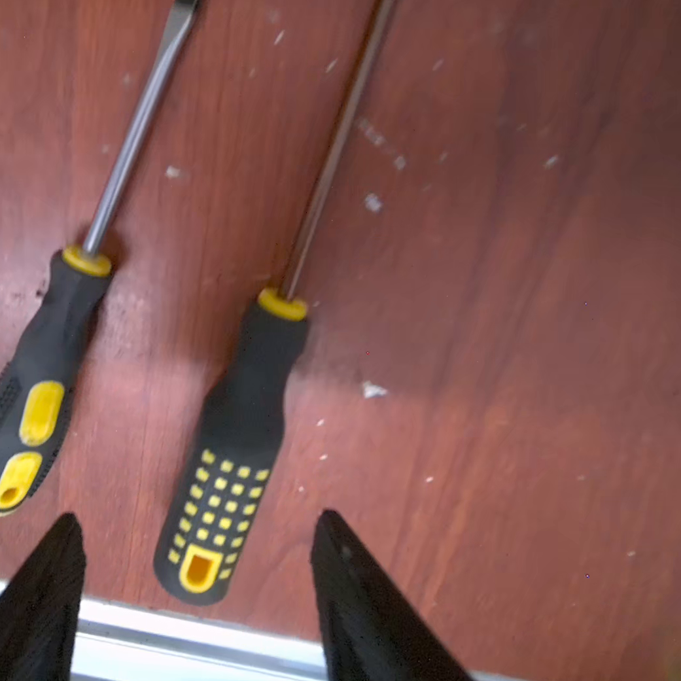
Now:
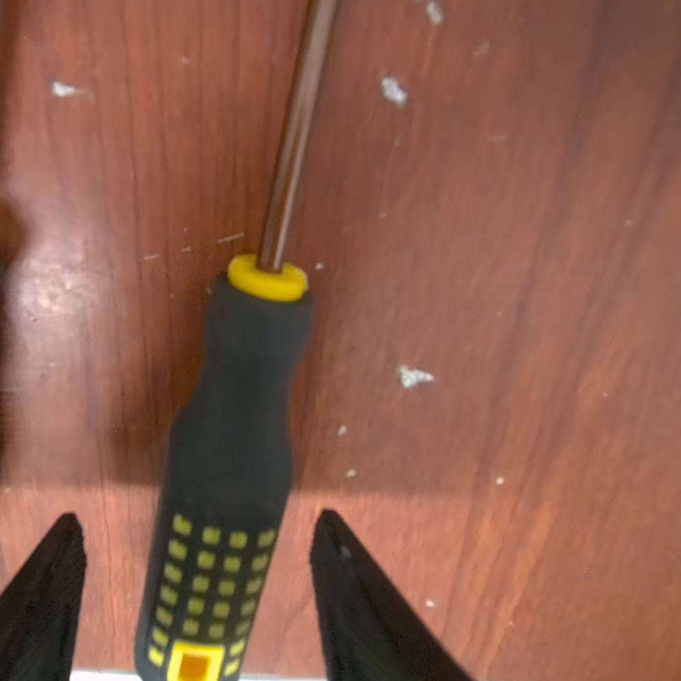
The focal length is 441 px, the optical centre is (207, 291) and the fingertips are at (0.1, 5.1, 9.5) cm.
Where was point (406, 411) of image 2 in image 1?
[366, 414]
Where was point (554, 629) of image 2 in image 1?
[467, 615]
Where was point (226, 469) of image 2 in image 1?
[244, 421]
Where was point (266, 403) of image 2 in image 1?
[272, 386]
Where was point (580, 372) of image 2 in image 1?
[487, 404]
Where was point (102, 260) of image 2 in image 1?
[175, 280]
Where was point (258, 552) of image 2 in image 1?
[255, 484]
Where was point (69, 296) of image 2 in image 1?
[149, 300]
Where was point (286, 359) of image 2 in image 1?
[288, 359]
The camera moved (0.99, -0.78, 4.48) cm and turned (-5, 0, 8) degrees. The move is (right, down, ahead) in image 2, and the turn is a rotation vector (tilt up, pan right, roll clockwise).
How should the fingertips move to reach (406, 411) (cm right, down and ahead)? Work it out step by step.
In image 1: (366, 414)
Lens distortion: small
Corrected for the turn = (366, 414) rotated by (5, 0, -8) degrees = (376, 351)
Disparity in y = 351 - 411 = -60 px
Pixels from centre = 351 - 291 = 60 px
Depth = (focal length * move down - pixels from centre * move ahead) / disparity = (441 * (-0.78) - 60 * 4.48) / (-60) = (-343.98 - 268.8) / (-60) = -612.78 / (-60) = 10.2 cm
Right of the camera: about 4.6 cm
Down from the camera: about 2.6 cm
Offset = (right, down, depth) - fingertips = (4.6, 2.6, 10.2) - (0.1, 5.1, 9.5) = (4.5, -2.5, 0.7) cm
Is that point where the fingertips would close? no
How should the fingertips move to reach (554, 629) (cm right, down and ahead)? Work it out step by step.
In image 1: (467, 615)
Lens distortion: small
Corrected for the turn = (467, 615) rotated by (5, 0, -8) degrees = (491, 523)
Disparity in y = 523 - 629 = -106 px
Pixels from centre = 523 - 291 = 232 px
Depth = (focal length * move down - pixels from centre * move ahead) / disparity = (441 * (-0.78) - 232 * 4.48) / (-106) = (-343.98 - 1039.36) / (-106) = -1383.34 / (-106) = 13.1 cm
Right of the camera: about 10.4 cm
Down from the camera: about 9.4 cm
Offset = (right, down, depth) - fingertips = (10.4, 9.4, 13.1) - (0.1, 5.1, 9.5) = (10.3, 4.3, 3.6) cm
Is that point where the fingertips would close? no
